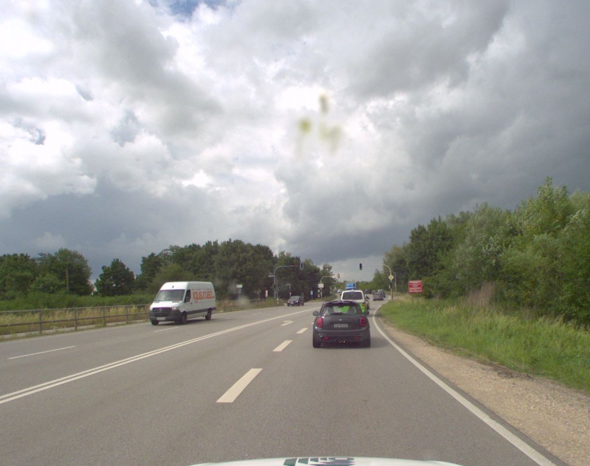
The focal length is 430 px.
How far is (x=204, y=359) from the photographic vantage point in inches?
420

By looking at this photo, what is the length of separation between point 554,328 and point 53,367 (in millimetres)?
14527

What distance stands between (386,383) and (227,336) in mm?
10839

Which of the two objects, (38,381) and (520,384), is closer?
(520,384)

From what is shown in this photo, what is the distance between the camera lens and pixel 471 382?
7.31 metres

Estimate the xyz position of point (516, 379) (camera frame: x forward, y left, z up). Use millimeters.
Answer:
(7638, -4175, -2723)

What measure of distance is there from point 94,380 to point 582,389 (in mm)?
8965

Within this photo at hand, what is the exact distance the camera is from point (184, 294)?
28.2m

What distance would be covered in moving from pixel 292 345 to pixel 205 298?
55.0 ft

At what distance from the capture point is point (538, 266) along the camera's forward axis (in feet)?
59.6

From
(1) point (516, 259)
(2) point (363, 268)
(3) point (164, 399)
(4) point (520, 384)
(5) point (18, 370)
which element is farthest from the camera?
(2) point (363, 268)

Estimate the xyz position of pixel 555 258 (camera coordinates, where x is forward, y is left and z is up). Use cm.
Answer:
(1598, -988, -100)

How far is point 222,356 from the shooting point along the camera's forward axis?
36.4 feet

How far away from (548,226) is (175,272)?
48.3m

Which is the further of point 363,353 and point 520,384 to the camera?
point 363,353

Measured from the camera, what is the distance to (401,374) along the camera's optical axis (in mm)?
7960

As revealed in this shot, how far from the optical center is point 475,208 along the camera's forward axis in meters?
33.2

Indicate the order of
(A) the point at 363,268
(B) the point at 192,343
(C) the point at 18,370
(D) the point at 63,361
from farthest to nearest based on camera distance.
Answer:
(A) the point at 363,268 → (B) the point at 192,343 → (D) the point at 63,361 → (C) the point at 18,370

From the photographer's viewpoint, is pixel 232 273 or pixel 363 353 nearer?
pixel 363 353

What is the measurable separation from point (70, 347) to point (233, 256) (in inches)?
1995

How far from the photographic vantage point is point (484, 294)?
23.0 m

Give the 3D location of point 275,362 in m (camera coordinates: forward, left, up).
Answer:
(9.75, 0.46, -3.00)

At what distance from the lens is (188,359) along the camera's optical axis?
1079 centimetres
